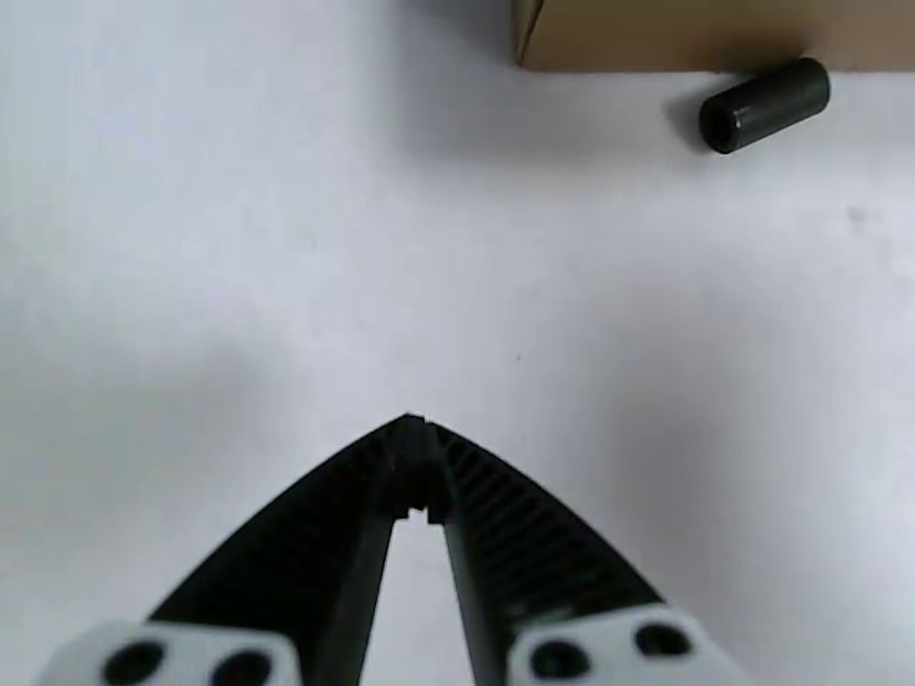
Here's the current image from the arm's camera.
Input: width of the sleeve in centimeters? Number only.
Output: 1.8
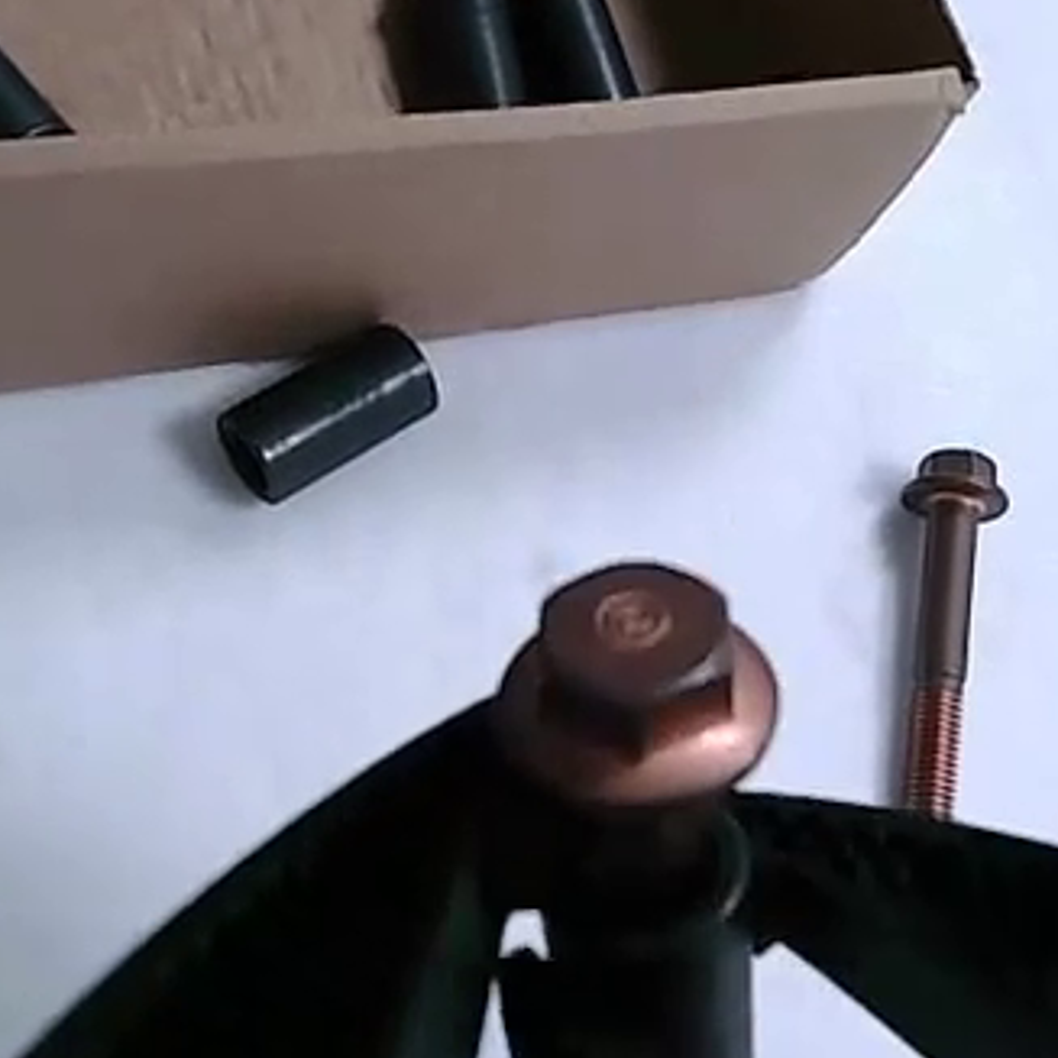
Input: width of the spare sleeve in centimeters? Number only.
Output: 1.8
